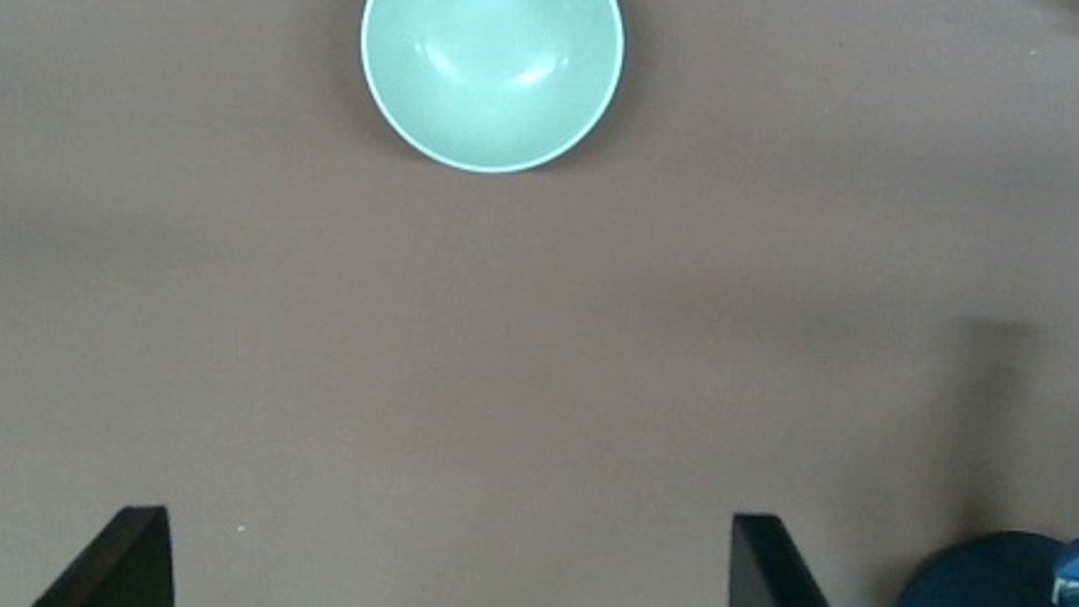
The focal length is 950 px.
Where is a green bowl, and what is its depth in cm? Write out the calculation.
Position in the image: (492, 40)
Opposite edges: (360, 43), (625, 43)
Apparent span = 625 - 360 = 265 px
Real span ≈ 13.9 cm
Distance = focal length × real span / apparent span = 950 × 13.9 / 265 = 49.8 cm
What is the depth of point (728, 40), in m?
0.545
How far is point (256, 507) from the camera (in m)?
0.633
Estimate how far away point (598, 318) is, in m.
0.592
